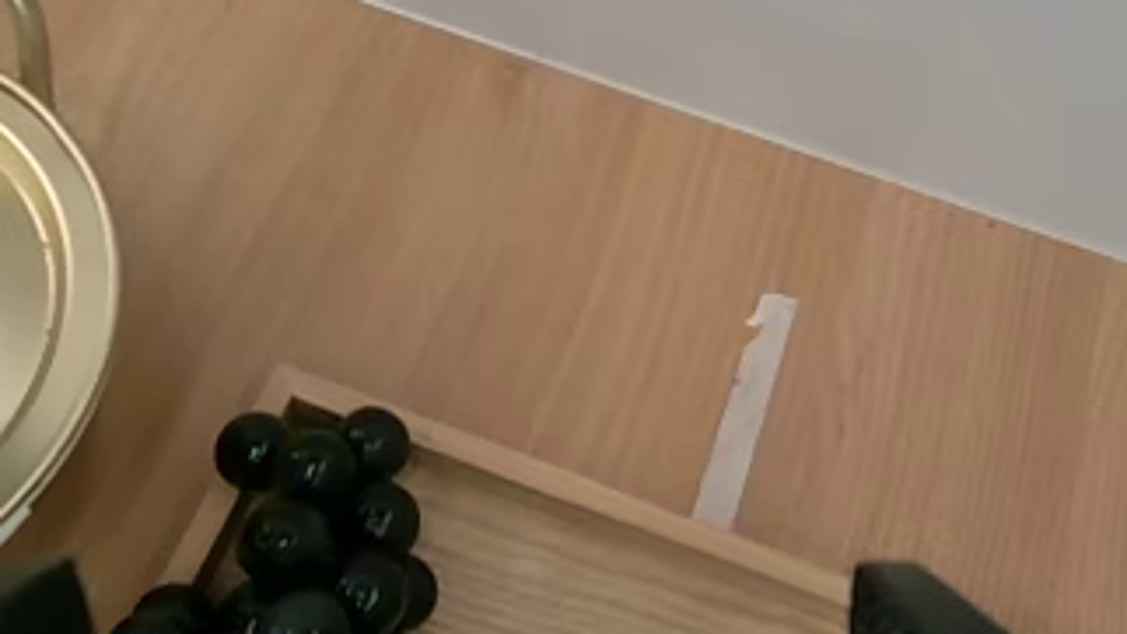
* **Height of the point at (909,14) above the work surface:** 8cm
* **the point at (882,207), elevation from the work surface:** 0cm
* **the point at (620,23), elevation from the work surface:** 3cm
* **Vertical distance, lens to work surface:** 38cm
